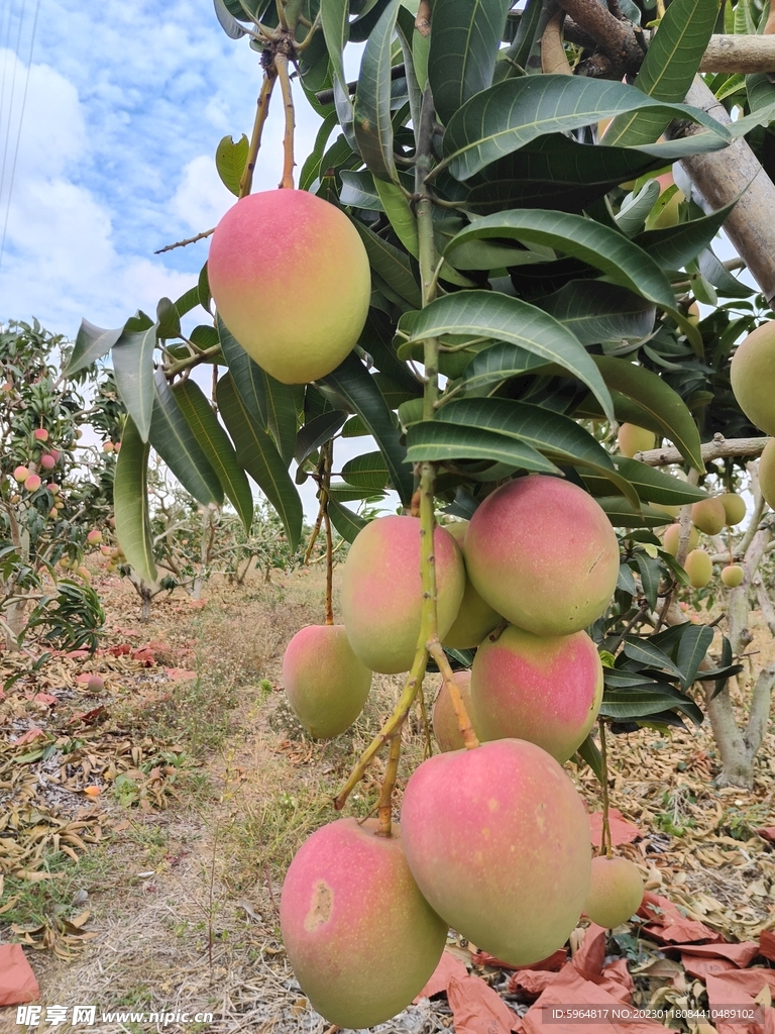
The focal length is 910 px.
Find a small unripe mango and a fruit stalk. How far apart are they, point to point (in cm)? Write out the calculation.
Small unripe mango: at (278, 277), depth ≈ 49.3 cm
Fruit stalk: at (289, 121), depth ≈ 51.3 cm
Offset across the image ≈ 9.3 cm
Depth offset = 51.3 - 49.3 = 2.0 cm
Straight-line distance = √(offset across the image² + depth offset²) = √(9.3² + 2.0²) = 9.5 cm
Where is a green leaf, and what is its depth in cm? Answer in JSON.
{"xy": [549, 115], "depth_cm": 47.5}
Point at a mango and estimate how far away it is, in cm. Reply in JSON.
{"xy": [501, 847], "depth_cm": 40.9}
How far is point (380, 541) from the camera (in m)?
0.50
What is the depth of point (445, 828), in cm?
41.5
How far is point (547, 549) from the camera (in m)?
0.48
